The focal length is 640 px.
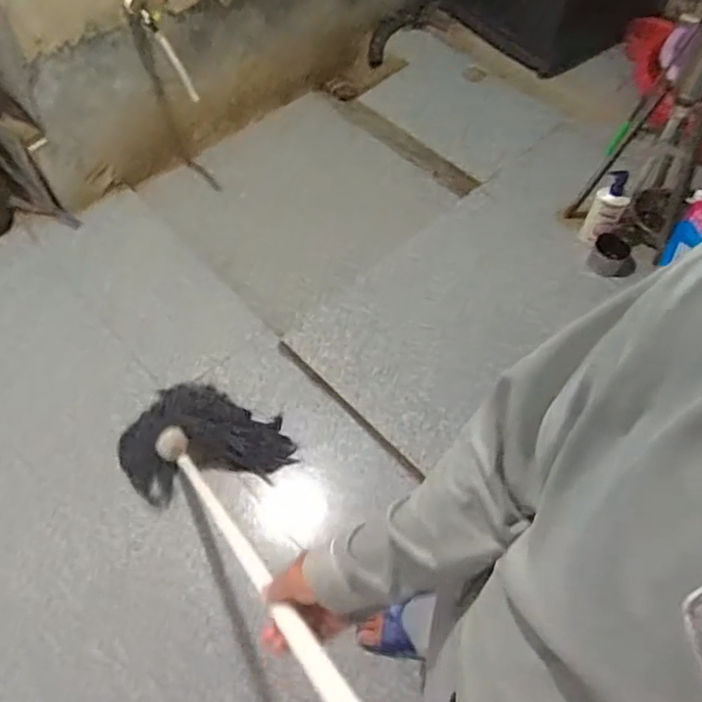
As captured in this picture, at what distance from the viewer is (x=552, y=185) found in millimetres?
2011

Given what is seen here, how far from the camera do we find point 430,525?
567 mm

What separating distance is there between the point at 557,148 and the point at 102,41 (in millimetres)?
1426

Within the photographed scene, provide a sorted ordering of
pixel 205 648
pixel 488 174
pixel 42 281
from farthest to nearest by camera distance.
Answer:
1. pixel 488 174
2. pixel 42 281
3. pixel 205 648

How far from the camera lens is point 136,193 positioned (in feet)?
6.721

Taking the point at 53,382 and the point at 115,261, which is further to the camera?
the point at 115,261

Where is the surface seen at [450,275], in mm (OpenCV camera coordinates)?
(292, -220, 1867)

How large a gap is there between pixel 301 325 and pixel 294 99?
105.1 centimetres

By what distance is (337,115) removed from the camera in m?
2.317

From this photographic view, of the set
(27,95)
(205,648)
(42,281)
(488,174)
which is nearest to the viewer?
(205,648)

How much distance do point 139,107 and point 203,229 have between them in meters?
0.406

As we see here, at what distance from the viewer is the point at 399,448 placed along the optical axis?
157.8 centimetres

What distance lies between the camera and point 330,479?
155.5 centimetres

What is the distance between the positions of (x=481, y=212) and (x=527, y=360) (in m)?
1.593

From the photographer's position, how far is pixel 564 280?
1.829 m

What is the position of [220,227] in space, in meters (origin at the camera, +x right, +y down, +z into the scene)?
(-0.431, -0.405, 2.097)

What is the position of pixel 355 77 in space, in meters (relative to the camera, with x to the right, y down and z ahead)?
(0.017, -1.033, 2.409)

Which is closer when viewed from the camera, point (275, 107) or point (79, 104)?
point (79, 104)

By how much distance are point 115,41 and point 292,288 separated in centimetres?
79.4

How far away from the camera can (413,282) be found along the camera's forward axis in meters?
1.853

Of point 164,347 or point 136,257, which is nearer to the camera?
point 164,347

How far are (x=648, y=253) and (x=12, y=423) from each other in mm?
1787

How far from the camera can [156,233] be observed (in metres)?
2.018
